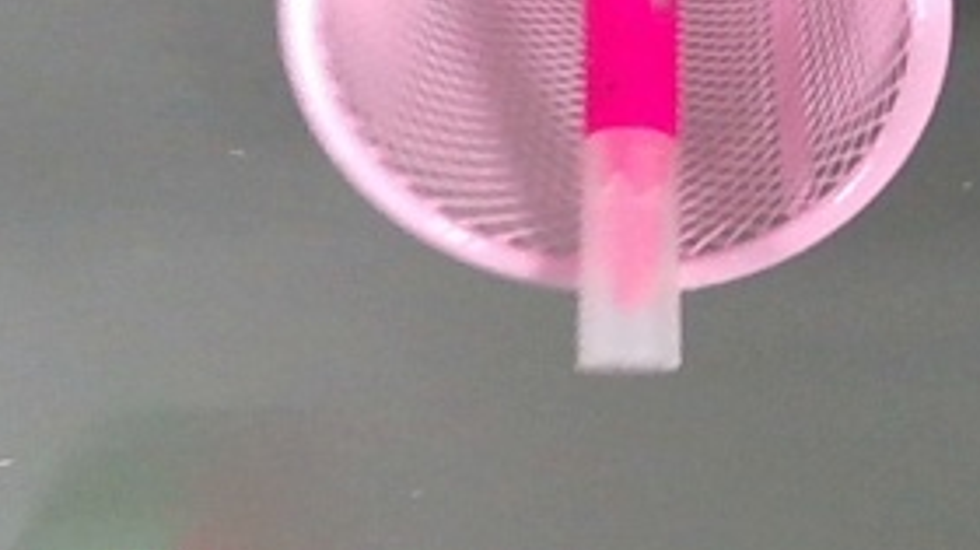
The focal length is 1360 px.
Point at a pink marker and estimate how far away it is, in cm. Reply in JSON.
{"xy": [631, 159], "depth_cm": 20.1}
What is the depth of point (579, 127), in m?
0.238
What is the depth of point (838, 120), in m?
0.206
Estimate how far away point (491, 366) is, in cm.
37.3
